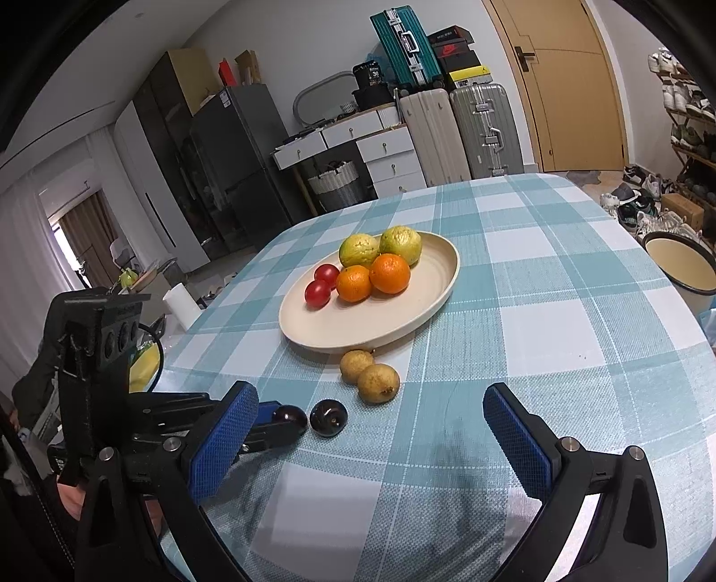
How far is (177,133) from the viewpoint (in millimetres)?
1657

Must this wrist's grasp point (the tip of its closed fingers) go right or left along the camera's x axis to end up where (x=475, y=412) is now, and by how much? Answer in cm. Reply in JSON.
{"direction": "right", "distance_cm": 6.4}

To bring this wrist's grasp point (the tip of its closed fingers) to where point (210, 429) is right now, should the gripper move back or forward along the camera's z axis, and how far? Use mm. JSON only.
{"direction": "back", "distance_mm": 57}

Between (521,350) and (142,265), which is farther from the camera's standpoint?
(142,265)

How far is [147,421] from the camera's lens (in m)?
0.136

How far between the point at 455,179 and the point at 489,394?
5.610 feet

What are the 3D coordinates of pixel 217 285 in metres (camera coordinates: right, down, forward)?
(-1.252, -0.202, 1.992)

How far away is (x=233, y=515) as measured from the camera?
0.461 feet

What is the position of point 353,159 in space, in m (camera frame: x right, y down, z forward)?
(-0.127, -1.107, 1.801)

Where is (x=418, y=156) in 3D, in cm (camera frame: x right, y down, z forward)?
(29.3, -94.6, 148.8)

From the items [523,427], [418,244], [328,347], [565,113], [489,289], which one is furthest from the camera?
[565,113]

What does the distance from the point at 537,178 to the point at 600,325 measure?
0.403 m

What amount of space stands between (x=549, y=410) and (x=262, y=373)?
10.02 inches

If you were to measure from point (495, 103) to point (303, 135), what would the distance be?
1248mm

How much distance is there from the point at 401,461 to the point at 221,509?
0.147 metres

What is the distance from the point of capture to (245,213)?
6.669ft

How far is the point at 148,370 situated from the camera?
47.6cm

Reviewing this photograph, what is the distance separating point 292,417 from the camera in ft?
0.575

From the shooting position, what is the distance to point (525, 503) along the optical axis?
10.0 centimetres

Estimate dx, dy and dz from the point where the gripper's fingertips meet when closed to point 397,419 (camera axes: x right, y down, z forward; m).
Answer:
(0.016, 0.036, 0.044)

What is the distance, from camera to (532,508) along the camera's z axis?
0.096m

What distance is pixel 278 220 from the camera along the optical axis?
200.7 cm

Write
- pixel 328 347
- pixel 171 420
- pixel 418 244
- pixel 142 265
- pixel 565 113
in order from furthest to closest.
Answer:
pixel 142 265 > pixel 565 113 > pixel 418 244 > pixel 328 347 > pixel 171 420

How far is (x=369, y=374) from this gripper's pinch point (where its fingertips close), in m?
0.050

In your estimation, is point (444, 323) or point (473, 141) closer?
point (444, 323)

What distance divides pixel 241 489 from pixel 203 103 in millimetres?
2555

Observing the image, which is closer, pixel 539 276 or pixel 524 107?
pixel 539 276
